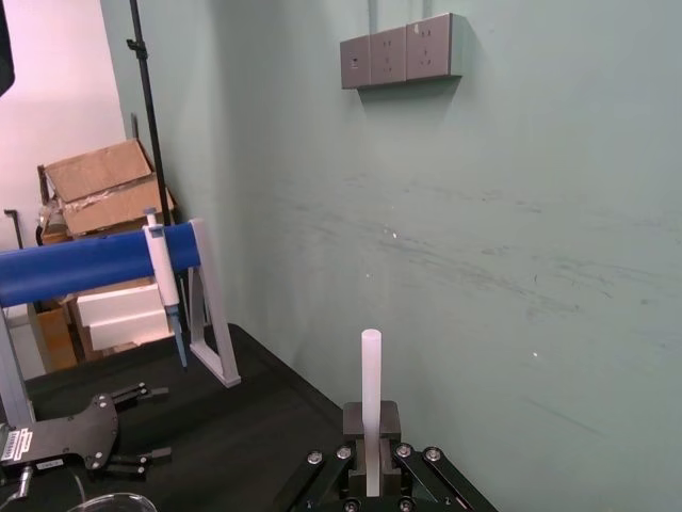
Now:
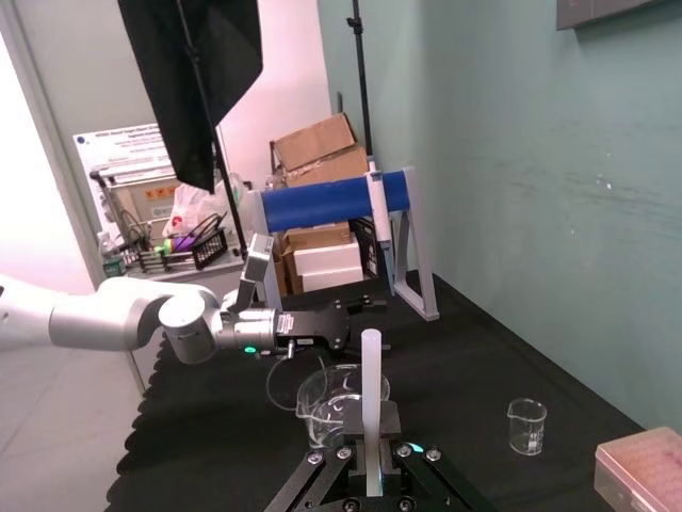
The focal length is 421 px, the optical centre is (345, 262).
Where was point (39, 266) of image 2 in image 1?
out of view
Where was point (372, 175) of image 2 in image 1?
[151, 230]
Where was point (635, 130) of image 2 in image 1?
[411, 188]
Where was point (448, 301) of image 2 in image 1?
[251, 360]
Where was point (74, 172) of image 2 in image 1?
out of view
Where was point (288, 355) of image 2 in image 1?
[19, 493]
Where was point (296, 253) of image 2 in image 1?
[80, 300]
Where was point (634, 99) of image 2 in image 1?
[408, 160]
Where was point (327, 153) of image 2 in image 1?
[118, 183]
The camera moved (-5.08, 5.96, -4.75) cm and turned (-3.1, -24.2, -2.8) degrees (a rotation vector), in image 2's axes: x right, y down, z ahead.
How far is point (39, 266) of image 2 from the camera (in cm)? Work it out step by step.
Match in image 1: out of view, so can't triangulate
Depth by eye ≈ 256.2 cm
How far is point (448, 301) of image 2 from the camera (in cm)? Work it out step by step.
Match in image 1: (251, 360)
Lens distortion: small
Corrected for the turn = (251, 360) rotated by (3.1, 24.2, 2.8) degrees = (427, 335)
Disparity in y = 335 − 301 = 34 px
Pixels from centre = 335 − 262 = 73 px
Depth = (focal length × move down − pixels from centre × move ahead) / disparity = (421 × 5.96 − 73 × (-4.75)) / 34 = (2509.16 − (-346.75)) / 34 = 2855.91 / 34 = 84.0 cm
